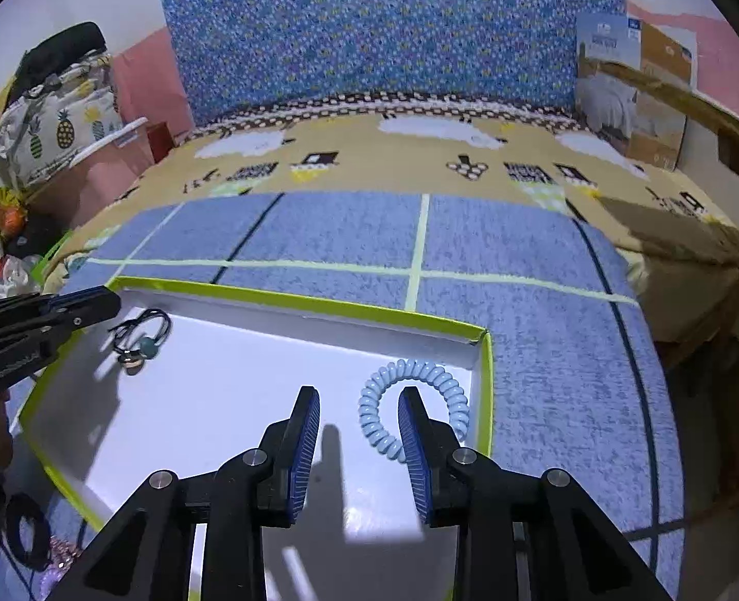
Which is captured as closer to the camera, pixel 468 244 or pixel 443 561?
pixel 443 561

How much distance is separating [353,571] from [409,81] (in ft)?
4.440

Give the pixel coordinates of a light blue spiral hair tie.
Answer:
(371,402)

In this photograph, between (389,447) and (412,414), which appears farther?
(389,447)

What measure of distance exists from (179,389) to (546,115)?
138.3 centimetres

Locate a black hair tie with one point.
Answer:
(24, 535)

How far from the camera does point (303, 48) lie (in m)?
0.937

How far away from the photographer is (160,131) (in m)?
0.999

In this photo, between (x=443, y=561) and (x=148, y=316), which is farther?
(x=148, y=316)

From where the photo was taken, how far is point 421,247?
24.2cm

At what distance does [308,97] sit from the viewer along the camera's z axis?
1096 mm

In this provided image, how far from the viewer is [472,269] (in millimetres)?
221

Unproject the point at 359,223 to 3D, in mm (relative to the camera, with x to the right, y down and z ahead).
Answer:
(-8, -67, 272)

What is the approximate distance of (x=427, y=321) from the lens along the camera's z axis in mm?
151

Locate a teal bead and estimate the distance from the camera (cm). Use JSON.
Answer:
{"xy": [145, 340], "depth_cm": 17.6}

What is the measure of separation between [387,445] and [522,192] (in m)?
0.471

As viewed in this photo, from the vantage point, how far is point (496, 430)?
0.449 feet

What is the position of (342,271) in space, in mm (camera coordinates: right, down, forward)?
(-19, -21, 230)

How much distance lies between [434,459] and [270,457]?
4.4cm

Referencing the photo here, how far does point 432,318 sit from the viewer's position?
0.490 ft
